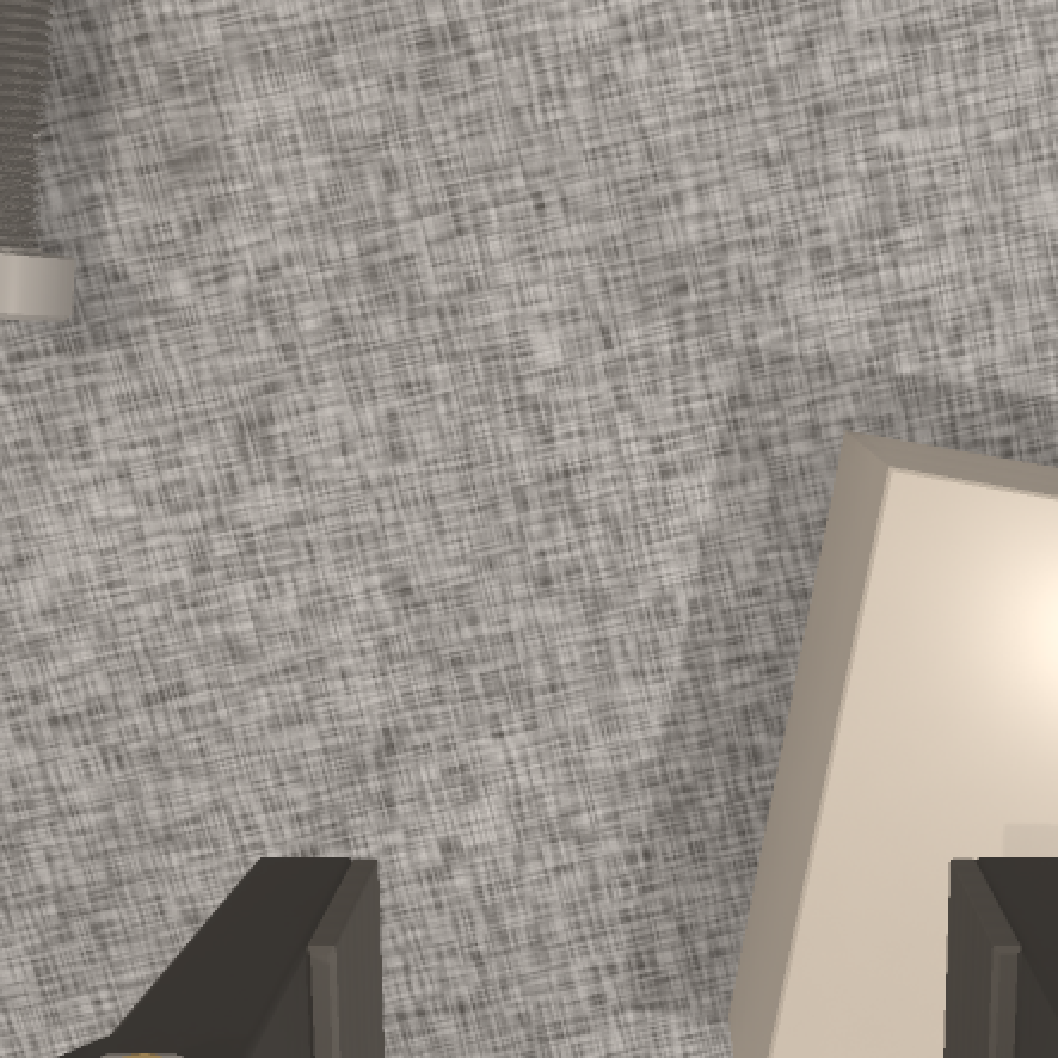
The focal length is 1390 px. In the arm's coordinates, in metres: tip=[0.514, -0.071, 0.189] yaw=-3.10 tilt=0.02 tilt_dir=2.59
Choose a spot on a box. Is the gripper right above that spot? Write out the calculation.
Box: pixel (1047, 732)
Where the gripper would land: (651, 522)
Error right in the image ≈ 0.086 m
Error up in the image ≈ -0.034 m
Image right, in the arm's axes = (cos(yaw), sin(yaw)) = (cos(-3.10), sin(-3.10)) = (-0.999, -0.042)
Image up, in the arm's axes = (-sin(yaw), cos(yaw)) = (0.042, -0.999)
Move = error right × image right + error up × image up = 0.086 × (-0.999, -0.042) + (-0.034) × (0.042, -0.999) = (-0.087, 0.030) m
New position = tip + move = (0.514, -0.071) + (-0.087, 0.030) = (0.427, -0.041) m
Length of the move = √((-0.087)² + 0.030²) = 0.092 m
Lined up (within 0.02 m)? 0.092 ≥ 0.02, so no
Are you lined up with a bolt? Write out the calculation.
Bolt: pixel (17, 58)
Where the gripper would land: (651, 522)
Error right in the image ≈ -0.147 m
Error up in the image ≈ 0.113 m
Image right, in the arm's axes = (cos(yaw), sin(yaw)) = (cos(-3.10), sin(-3.10)) = (-0.999, -0.042)
Image up, in the arm's axes = (-sin(yaw), cos(yaw)) = (0.042, -0.999)
Move = error right × image right + error up × image up = -0.147 × (-0.999, -0.042) + 0.113 × (0.042, -0.999) = (0.152, -0.107) m
New position = tip + move = (0.514, -0.071) + (0.152, -0.107) = (0.666, -0.178) m
Length of the move = √(0.152² + (-0.107)²) = 0.186 m
Lined up (within 0.02 m)? 0.186 ≥ 0.02, so no
